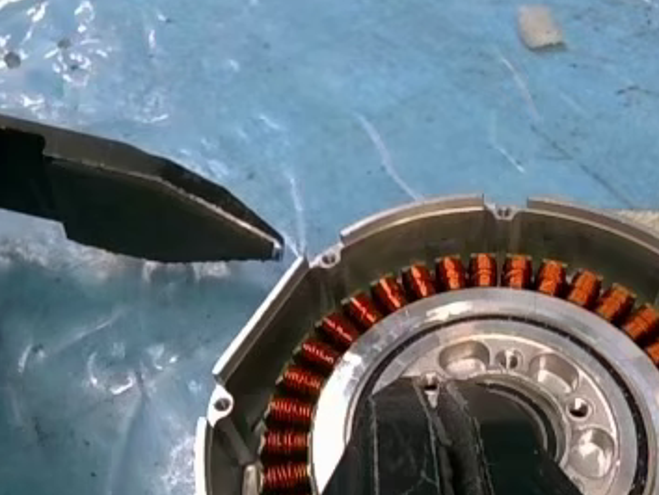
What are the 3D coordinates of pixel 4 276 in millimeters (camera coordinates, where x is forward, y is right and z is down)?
(186, -81, 7)

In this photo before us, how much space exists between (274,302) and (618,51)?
14.2 cm

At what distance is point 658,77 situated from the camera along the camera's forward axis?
20.5 centimetres

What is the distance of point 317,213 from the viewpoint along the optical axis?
187 mm

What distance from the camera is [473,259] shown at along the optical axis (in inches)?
5.38

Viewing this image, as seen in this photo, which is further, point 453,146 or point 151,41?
point 151,41

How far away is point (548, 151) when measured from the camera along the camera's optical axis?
0.191 meters

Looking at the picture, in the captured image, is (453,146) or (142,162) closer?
(142,162)

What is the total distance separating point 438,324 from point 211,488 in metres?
0.047

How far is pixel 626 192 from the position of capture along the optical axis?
179 mm

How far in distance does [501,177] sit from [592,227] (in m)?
0.056

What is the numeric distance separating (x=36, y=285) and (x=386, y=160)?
0.309ft

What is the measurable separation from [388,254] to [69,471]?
79 millimetres

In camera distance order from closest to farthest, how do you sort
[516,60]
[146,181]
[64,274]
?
[146,181], [64,274], [516,60]

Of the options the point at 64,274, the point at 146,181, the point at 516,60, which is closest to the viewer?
the point at 146,181

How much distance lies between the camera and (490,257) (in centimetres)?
13.6

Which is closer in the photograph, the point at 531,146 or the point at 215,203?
the point at 215,203

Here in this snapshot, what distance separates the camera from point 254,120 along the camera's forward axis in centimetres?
21.4

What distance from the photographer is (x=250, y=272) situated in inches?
6.98

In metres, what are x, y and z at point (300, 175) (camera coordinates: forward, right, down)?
(0.197, -0.007, -0.018)

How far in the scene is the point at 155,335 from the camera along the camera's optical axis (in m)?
0.168

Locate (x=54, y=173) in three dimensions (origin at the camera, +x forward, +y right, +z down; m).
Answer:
(0.153, -0.056, -0.015)

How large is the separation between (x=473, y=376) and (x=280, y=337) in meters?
0.035
